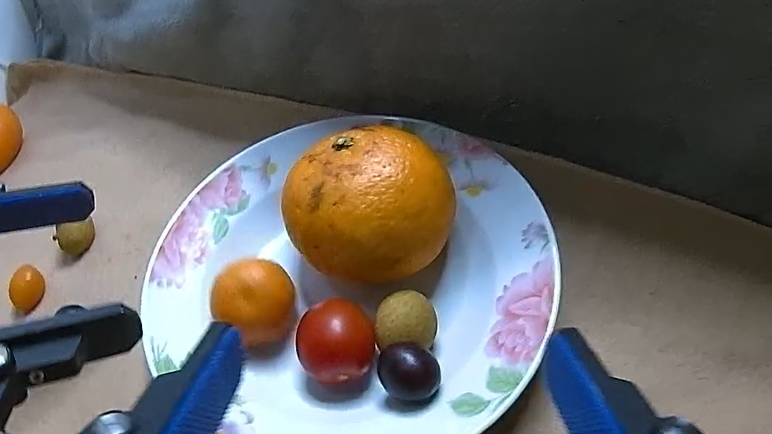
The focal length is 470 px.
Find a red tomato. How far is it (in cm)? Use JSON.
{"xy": [336, 340], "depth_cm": 16.2}
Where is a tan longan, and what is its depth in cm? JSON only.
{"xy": [404, 319], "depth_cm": 17.0}
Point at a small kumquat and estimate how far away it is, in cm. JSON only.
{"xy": [26, 287], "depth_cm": 21.5}
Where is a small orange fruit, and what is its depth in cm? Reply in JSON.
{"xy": [253, 300], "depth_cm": 17.6}
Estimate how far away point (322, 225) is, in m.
0.173
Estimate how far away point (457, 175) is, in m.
0.218
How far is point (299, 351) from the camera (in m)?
0.167
